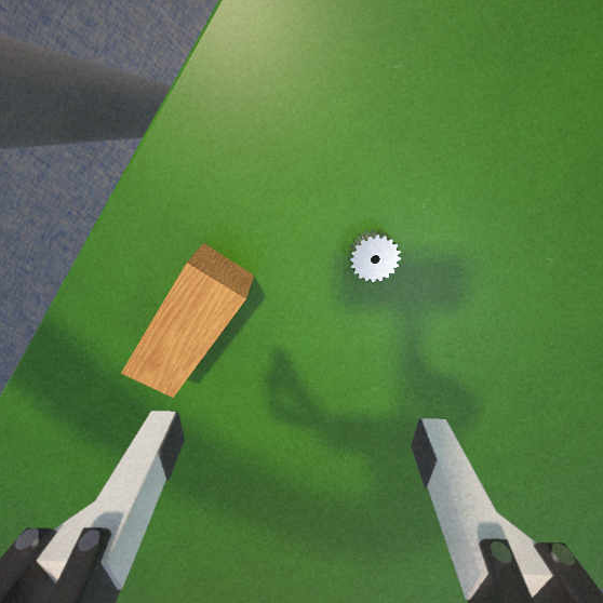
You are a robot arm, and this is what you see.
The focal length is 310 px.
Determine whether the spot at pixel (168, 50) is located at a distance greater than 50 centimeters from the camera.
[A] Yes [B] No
A
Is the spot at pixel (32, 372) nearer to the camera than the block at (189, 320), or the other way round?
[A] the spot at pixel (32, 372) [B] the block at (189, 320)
B
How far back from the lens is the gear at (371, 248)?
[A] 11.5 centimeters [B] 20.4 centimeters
B
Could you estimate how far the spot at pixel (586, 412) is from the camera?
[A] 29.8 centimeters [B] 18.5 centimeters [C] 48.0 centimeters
A
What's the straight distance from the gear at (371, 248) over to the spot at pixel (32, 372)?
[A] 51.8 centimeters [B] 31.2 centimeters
B
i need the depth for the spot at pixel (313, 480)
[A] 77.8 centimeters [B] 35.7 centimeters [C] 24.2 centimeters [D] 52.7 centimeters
B
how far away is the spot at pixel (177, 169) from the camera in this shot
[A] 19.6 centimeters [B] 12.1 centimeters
A
